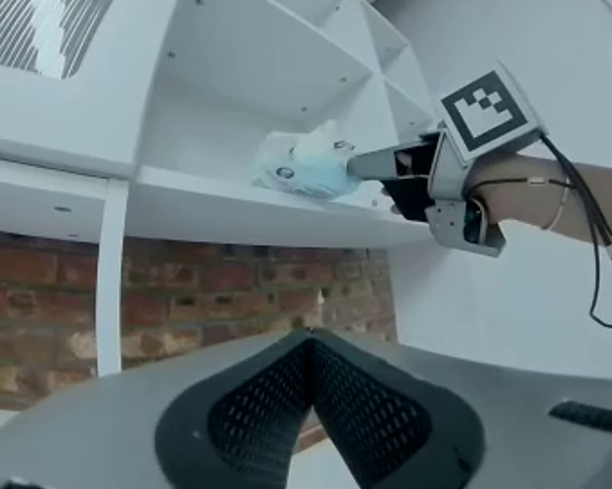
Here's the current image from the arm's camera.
**In the actual world, the spot at 405,213 is how far from the spot at 360,239 (centimeters)? Return JSON.**
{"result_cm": 27}

**In the actual world, the spot at 210,163 is how far from the spot at 76,271 (centimeters)? Return JSON.**
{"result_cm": 29}

**In the actual world, the spot at 213,343 is how far from the spot at 410,159 (centimeters)? Return JSON.**
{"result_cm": 47}

